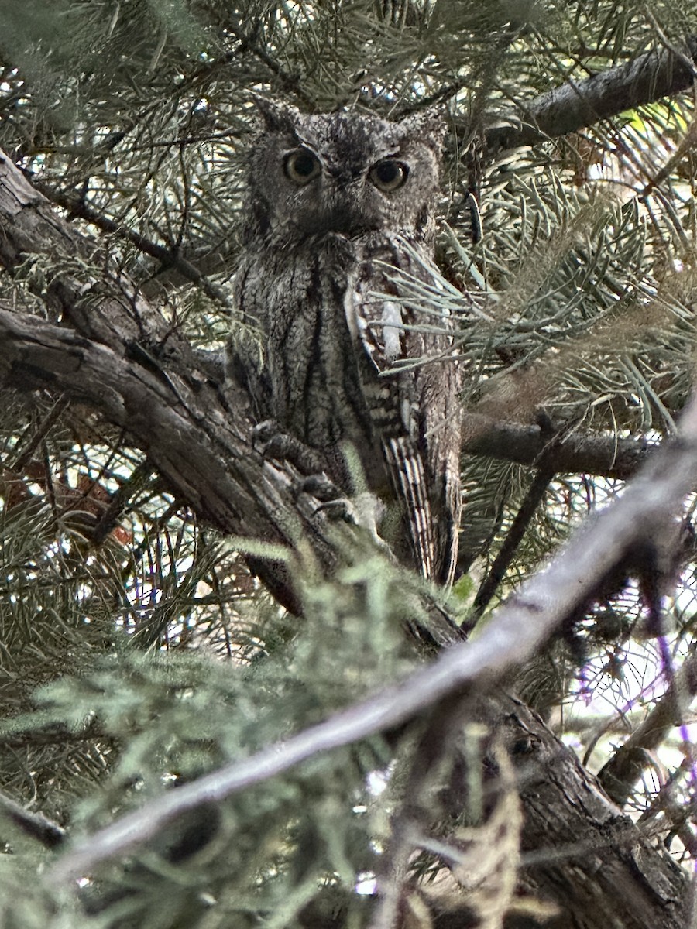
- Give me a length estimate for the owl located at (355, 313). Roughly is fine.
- 208 mm
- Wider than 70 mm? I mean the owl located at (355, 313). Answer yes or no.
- yes
